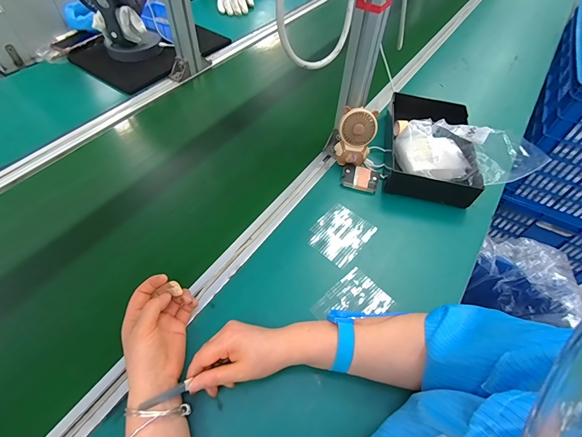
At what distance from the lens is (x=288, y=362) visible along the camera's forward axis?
0.374 meters

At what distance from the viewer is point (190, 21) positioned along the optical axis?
2.339 feet

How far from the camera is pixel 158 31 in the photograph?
819mm

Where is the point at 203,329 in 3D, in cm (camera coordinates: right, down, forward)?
(-11.8, 14.9, 42.8)

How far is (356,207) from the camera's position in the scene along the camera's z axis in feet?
1.872

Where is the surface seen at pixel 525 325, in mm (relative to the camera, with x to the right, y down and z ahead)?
(213, 97, 290)

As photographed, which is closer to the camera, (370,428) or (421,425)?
(421,425)

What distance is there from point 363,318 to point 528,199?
0.950 meters

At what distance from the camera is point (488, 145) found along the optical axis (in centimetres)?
59.8

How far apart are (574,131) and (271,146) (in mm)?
816

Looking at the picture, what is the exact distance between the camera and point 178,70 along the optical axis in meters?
0.785

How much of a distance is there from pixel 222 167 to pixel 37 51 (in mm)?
579

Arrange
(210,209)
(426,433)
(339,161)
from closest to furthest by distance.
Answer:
1. (426,433)
2. (339,161)
3. (210,209)

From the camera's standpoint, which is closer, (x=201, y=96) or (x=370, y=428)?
(x=370, y=428)

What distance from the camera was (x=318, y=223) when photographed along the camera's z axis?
1.811ft

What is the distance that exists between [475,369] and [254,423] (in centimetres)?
25.5

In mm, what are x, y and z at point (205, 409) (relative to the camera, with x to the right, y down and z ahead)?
(-101, 224, 375)

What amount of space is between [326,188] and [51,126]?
2.621 ft

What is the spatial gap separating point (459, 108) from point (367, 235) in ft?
1.246

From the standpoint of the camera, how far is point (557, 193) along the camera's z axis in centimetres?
99.1

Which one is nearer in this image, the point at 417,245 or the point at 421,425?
the point at 421,425

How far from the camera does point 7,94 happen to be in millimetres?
793

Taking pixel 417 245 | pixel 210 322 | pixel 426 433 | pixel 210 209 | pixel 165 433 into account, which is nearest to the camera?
pixel 426 433
